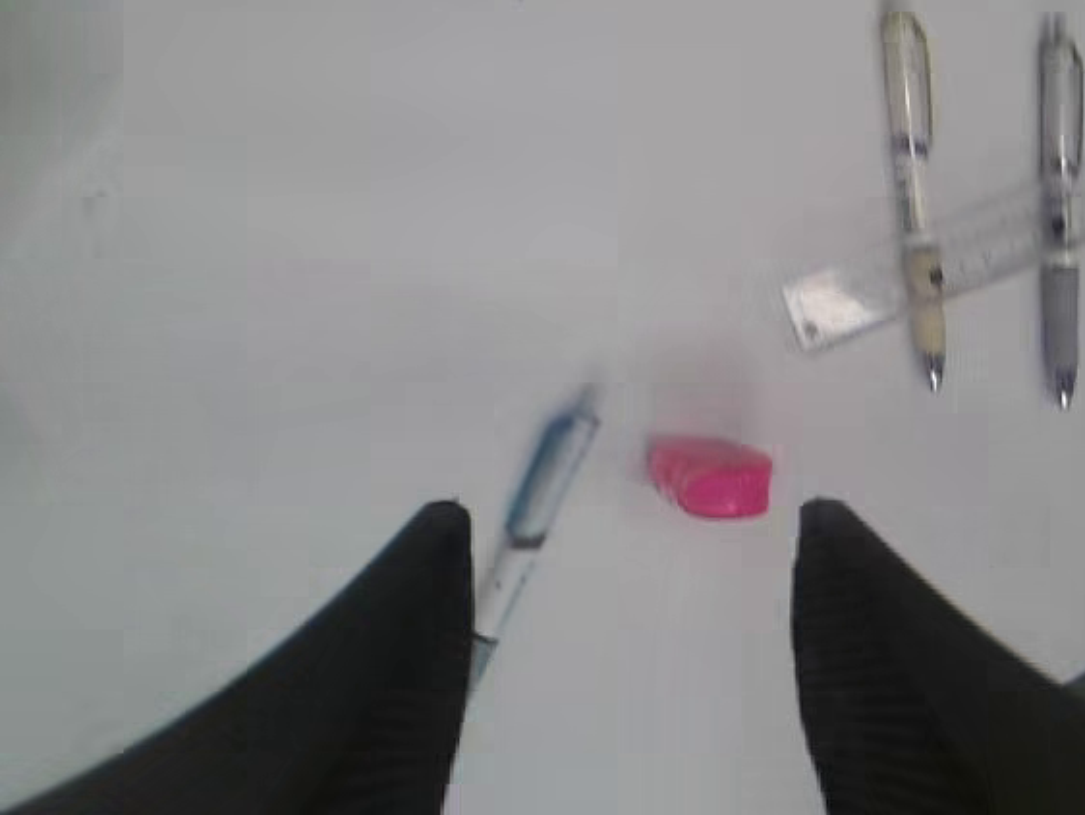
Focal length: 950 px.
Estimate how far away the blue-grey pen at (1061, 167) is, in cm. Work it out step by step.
Real size ≈ 14.1 cm
Edge pixels: (1061, 18), (1061, 408)
Apparent size = 408 − 18 = 390 px
Depth = focal length × real size ÷ apparent size = 950 × 14.1 ÷ 390 = 34.3 cm
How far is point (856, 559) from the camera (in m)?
0.101
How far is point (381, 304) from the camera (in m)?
0.310
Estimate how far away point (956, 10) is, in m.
0.336
